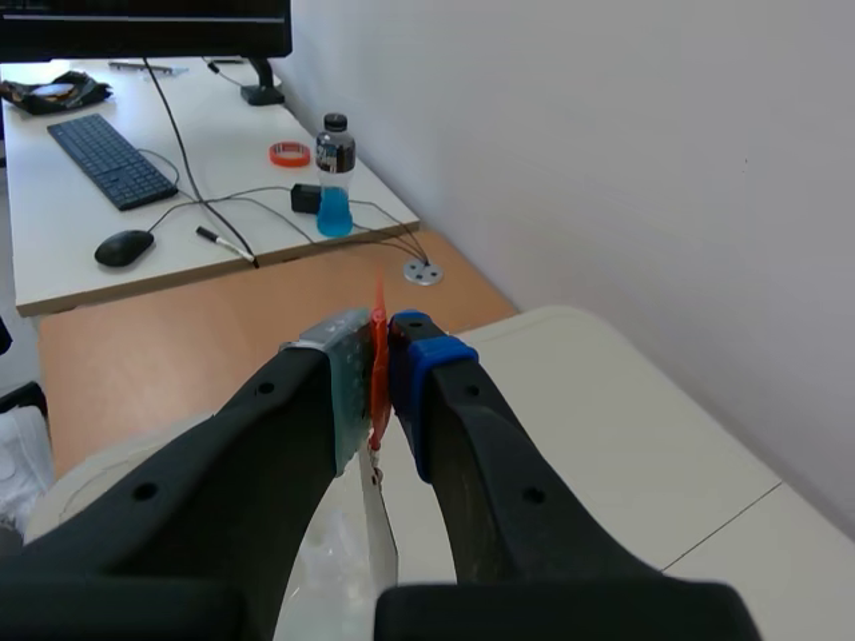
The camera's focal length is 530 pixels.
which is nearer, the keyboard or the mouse The mouse
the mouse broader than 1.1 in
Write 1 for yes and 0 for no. 1
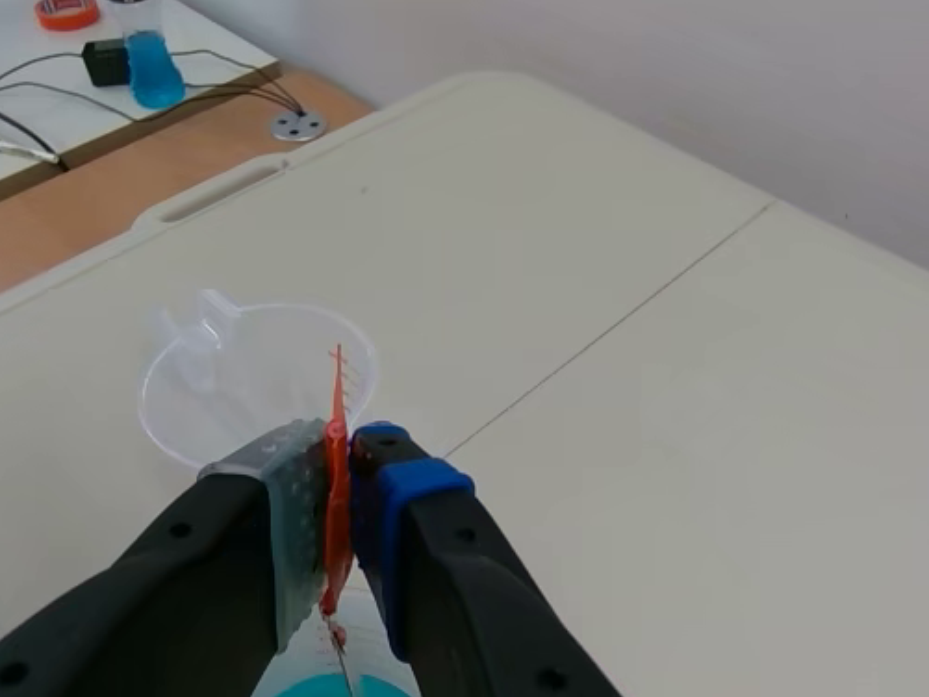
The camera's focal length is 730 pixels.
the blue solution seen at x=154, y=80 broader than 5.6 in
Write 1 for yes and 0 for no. 0
